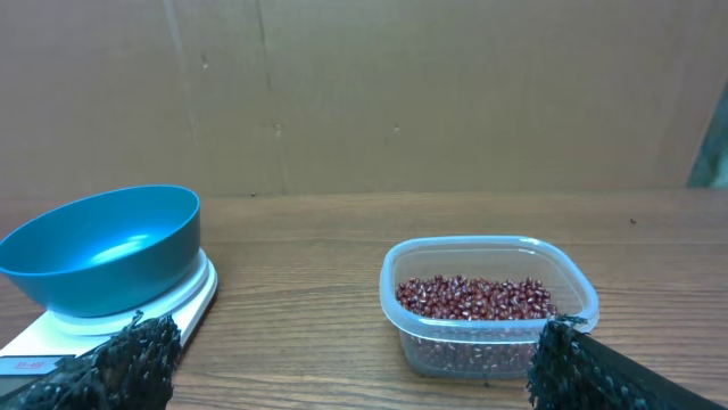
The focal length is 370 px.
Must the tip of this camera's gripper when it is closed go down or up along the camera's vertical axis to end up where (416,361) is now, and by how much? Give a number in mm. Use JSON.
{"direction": "down", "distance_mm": 89}

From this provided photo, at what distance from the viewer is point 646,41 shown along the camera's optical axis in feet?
1.646

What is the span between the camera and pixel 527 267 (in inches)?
13.42

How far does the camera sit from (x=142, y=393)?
81mm

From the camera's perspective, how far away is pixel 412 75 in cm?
54.8

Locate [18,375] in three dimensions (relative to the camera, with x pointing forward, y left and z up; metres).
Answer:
(0.299, 0.278, -0.140)

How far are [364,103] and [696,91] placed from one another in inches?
18.81

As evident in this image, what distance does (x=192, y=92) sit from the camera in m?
0.586

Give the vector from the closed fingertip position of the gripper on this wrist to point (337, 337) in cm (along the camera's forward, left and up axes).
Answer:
(24.8, 2.2, -9.0)

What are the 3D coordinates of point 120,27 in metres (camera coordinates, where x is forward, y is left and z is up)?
(0.551, 0.363, 0.264)

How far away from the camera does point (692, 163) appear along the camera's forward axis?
57.0 centimetres

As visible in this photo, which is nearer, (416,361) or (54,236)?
(416,361)

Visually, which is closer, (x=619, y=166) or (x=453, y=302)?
(x=453, y=302)

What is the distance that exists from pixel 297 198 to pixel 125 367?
0.565m

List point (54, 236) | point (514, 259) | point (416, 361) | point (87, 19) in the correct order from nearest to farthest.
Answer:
1. point (416, 361)
2. point (514, 259)
3. point (54, 236)
4. point (87, 19)

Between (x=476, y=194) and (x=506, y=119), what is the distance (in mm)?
127

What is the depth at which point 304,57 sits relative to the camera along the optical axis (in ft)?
1.801

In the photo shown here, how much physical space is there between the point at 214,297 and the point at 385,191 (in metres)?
0.330

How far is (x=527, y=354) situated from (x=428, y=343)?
0.227ft

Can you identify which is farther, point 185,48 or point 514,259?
point 185,48

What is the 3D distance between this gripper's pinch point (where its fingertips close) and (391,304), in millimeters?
182

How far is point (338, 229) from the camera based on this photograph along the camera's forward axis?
1.736ft

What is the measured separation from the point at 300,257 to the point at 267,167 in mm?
227

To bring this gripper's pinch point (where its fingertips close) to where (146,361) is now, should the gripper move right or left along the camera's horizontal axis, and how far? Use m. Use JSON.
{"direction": "left", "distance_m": 0.047}

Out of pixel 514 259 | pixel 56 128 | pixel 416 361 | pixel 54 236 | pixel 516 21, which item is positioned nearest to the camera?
pixel 416 361

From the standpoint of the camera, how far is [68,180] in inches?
26.66

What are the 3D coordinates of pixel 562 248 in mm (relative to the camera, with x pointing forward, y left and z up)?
(452, -248, -56)
